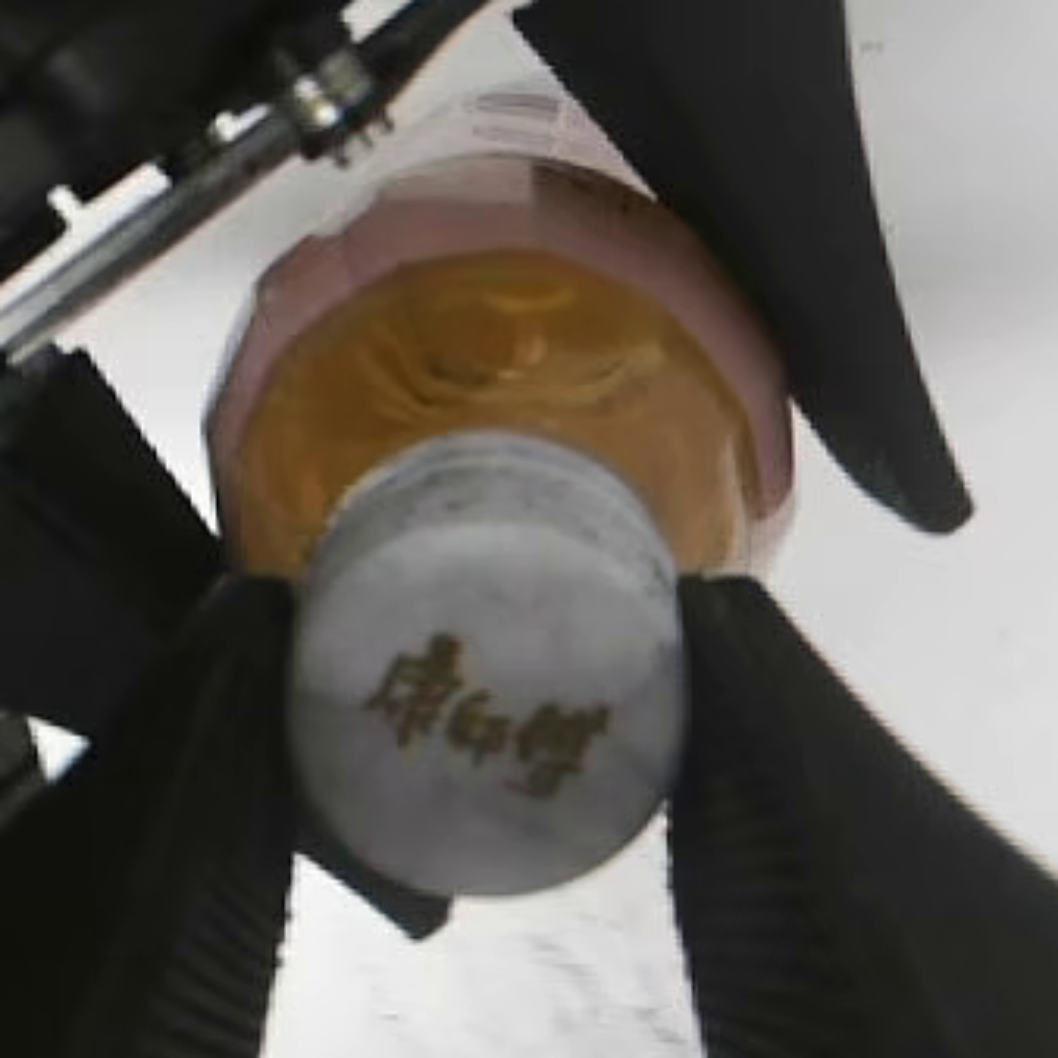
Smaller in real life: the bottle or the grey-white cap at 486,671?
the grey-white cap
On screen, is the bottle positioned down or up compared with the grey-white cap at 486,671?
up
